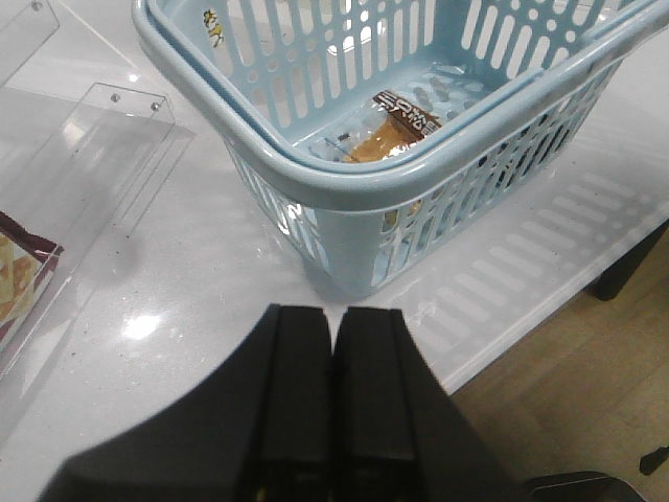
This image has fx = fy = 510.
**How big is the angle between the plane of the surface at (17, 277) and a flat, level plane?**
74°

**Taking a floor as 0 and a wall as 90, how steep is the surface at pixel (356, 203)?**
82°

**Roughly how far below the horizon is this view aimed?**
59°

